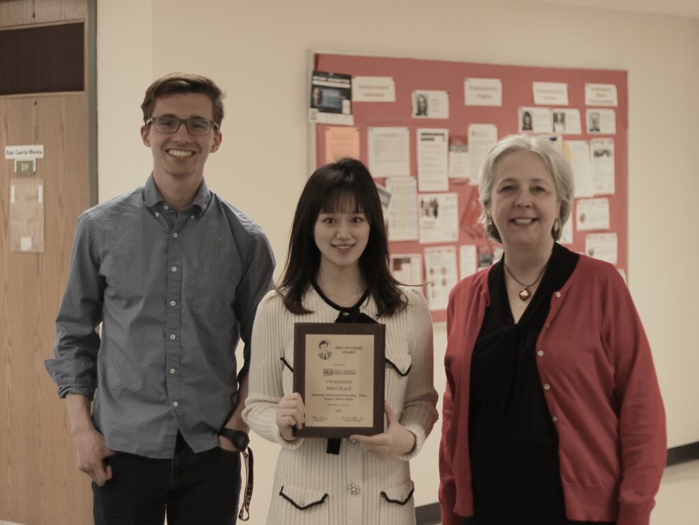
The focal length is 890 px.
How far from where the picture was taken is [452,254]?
459 centimetres

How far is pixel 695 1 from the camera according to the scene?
16.4ft

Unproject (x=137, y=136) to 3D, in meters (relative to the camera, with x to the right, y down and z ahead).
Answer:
(-0.88, -0.52, 3.71)

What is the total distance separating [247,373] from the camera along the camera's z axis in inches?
97.7

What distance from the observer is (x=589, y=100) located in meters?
5.03

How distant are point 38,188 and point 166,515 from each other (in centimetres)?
213

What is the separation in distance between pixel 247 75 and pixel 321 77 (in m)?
0.36

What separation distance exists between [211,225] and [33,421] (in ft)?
7.37

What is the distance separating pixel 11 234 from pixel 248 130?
4.13ft

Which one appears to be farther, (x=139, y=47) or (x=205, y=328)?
(x=139, y=47)

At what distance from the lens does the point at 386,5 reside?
14.1ft

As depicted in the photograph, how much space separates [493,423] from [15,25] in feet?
10.1

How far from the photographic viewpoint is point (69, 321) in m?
2.38

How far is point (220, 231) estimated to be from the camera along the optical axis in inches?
95.3

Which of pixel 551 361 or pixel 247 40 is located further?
pixel 247 40

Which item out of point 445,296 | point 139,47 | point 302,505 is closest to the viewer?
point 302,505

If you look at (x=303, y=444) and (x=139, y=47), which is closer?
(x=303, y=444)

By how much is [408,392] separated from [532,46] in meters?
3.16

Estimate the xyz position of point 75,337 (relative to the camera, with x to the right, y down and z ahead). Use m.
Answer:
(-0.73, 0.20, 2.38)

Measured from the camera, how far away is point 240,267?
7.98 feet

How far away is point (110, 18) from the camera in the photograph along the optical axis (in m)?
3.76

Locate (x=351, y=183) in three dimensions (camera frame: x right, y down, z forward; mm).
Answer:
(6, -186, 2100)

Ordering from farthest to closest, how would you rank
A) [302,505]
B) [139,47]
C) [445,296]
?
1. [445,296]
2. [139,47]
3. [302,505]
